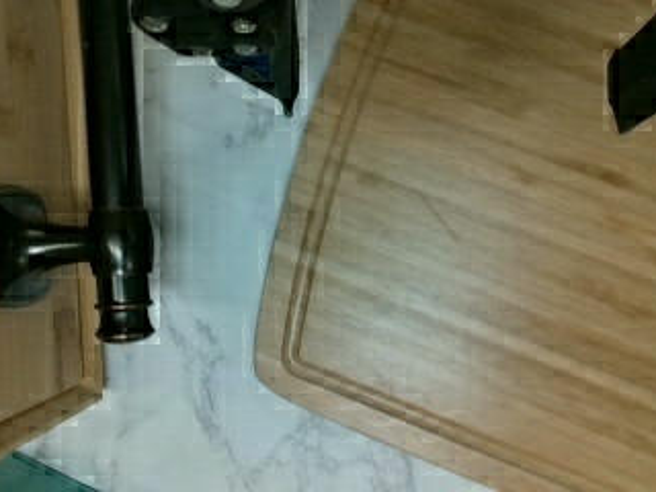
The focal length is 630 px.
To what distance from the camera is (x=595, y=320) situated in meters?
0.325

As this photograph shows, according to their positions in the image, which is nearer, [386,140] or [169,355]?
[386,140]

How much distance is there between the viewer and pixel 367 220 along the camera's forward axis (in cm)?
33.4

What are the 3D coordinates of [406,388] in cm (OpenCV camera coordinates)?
(4.2, 7.5, 33.5)

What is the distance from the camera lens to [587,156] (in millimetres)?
323

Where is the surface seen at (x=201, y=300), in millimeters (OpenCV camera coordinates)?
(-72, 31, 359)

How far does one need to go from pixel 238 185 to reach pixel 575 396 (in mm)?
211

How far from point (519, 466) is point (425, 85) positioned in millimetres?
204

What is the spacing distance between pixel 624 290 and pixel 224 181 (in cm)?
21.9

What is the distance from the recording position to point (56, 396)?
312 mm

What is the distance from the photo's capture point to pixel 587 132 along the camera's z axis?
1.060 ft

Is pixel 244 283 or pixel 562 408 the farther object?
pixel 244 283

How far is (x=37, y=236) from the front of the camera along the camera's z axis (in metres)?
0.269

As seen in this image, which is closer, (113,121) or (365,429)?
(113,121)

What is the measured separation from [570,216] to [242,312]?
0.183m

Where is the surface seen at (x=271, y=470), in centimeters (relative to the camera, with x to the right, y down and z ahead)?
(-3.2, 12.7, 36.0)

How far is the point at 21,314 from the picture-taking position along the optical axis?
0.283m

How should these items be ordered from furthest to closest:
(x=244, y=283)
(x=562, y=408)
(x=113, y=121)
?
1. (x=244, y=283)
2. (x=562, y=408)
3. (x=113, y=121)

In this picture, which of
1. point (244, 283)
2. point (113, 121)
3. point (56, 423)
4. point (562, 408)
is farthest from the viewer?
point (244, 283)

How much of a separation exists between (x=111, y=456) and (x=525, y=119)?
29.7 cm

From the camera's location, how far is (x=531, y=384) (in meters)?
0.329

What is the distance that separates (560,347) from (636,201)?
0.083m

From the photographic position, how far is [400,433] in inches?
13.20
